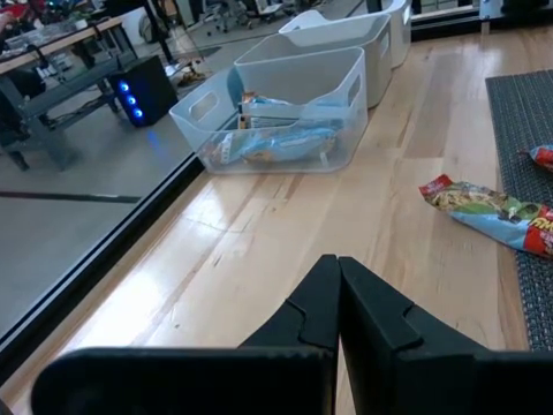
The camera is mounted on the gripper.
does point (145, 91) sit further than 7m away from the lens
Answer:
no
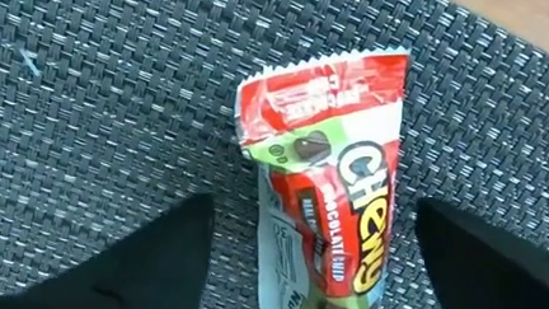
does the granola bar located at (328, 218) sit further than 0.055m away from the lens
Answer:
yes
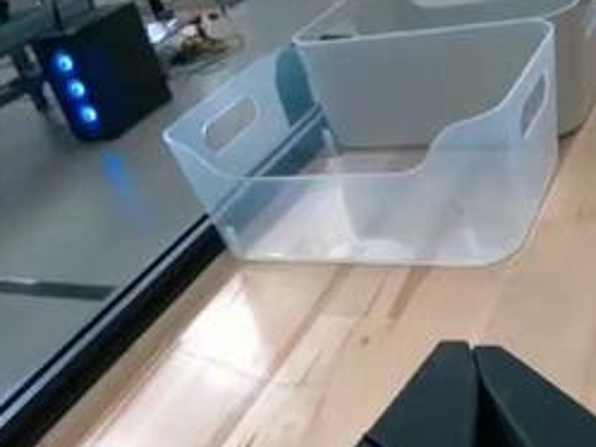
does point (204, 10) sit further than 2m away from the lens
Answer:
yes
